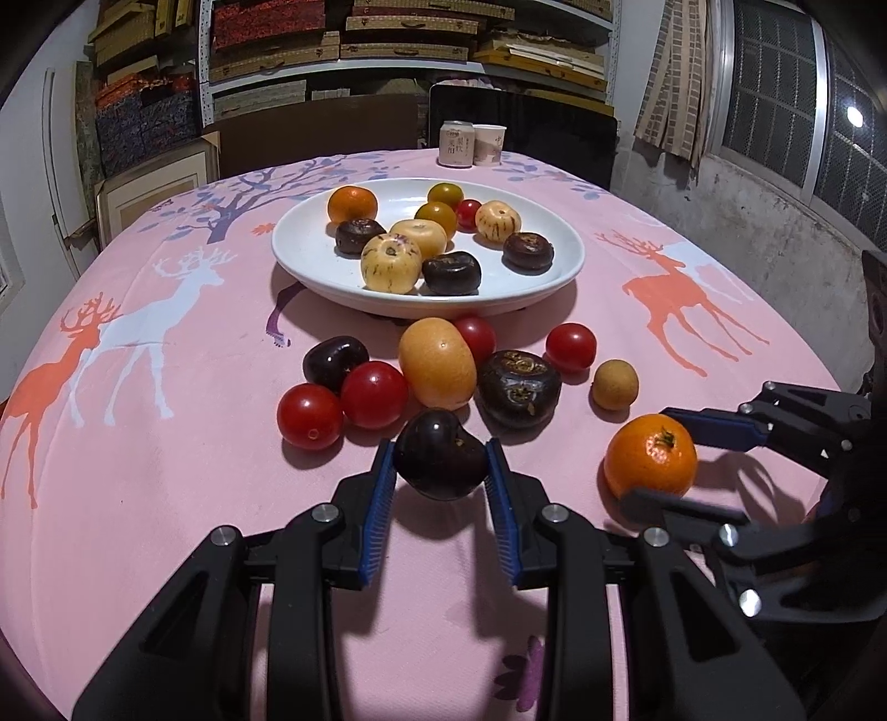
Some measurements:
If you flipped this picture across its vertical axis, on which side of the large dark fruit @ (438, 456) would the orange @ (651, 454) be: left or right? left
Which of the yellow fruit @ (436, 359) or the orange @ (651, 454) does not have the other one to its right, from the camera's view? the orange
